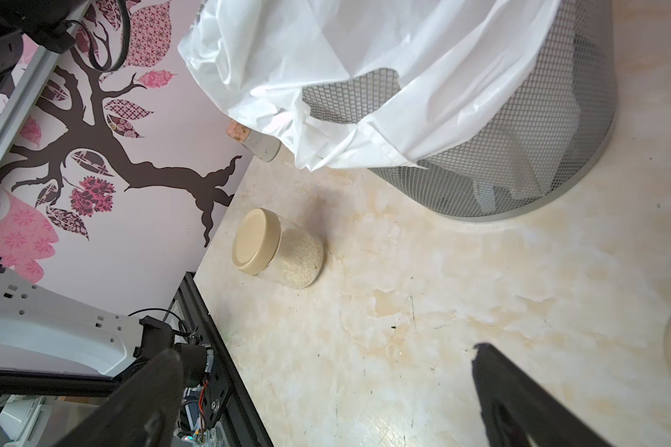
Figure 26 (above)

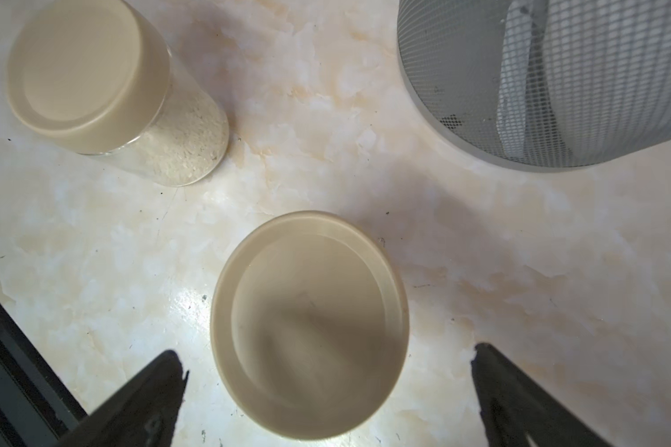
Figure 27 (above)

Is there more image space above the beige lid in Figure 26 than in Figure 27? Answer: yes
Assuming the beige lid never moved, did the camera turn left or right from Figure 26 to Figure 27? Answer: right
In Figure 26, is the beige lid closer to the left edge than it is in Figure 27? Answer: no
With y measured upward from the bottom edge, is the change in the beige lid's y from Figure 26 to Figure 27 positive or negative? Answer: positive
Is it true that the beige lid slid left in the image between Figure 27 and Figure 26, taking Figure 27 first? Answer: no
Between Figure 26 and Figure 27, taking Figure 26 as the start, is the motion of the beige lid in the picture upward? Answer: yes
